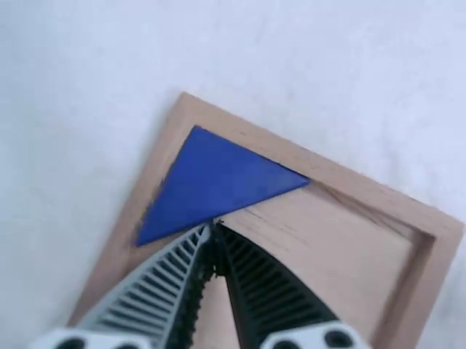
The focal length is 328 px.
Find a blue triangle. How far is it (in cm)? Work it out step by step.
Location: (212, 182)
Endpoints: (192, 129), (223, 214)
Size in the image = sqrt((223 - 192)^2 + (214 - 129)^2) = 90 px
True size ≈ 3.5 cm
Distance = focal length * true size / size in the image = 328 * 3.5 / 90 = 12.8 cm
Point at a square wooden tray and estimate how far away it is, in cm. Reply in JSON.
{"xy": [364, 192], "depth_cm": 13.1}
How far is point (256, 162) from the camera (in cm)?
12.6
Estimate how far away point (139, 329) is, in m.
0.082
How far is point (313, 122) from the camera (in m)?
0.131
